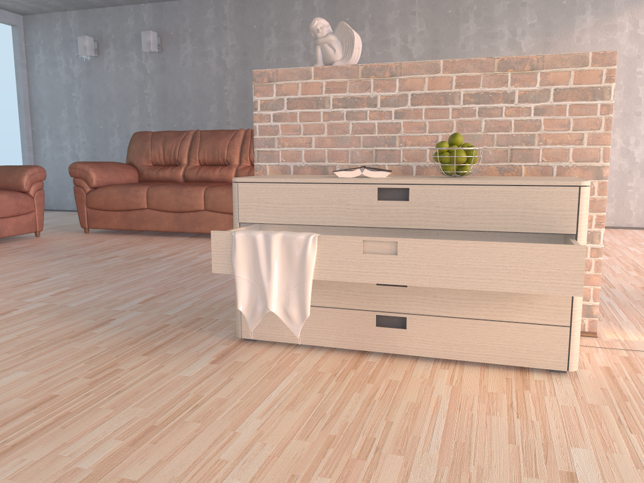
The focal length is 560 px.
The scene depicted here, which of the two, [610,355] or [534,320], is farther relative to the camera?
[610,355]

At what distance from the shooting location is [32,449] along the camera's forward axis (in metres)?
1.32

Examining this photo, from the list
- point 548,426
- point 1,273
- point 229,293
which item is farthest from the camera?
point 1,273

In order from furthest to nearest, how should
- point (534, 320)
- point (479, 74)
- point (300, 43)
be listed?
1. point (300, 43)
2. point (479, 74)
3. point (534, 320)

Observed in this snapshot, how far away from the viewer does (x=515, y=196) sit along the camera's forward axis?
1.72m

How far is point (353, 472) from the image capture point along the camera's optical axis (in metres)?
1.22

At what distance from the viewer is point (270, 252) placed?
174cm

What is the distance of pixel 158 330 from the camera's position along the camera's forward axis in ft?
7.33

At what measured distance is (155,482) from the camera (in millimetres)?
1188

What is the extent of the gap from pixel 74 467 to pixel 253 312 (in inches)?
27.6

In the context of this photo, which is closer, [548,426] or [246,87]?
[548,426]

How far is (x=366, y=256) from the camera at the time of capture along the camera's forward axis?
65.7 inches

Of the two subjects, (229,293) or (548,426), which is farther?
(229,293)

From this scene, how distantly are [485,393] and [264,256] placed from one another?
777 millimetres

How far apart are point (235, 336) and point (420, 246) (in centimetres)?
89

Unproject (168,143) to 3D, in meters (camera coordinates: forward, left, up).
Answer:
(5.54, 1.53, 0.98)

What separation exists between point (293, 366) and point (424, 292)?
1.64 ft

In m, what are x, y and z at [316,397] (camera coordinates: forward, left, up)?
(1.60, 0.02, -0.45)

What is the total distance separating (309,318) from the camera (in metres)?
1.98

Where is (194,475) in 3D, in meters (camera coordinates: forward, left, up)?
(1.21, 0.28, -0.51)

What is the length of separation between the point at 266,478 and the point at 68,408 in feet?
2.21

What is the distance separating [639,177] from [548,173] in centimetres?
381

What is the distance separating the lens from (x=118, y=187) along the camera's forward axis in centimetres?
494
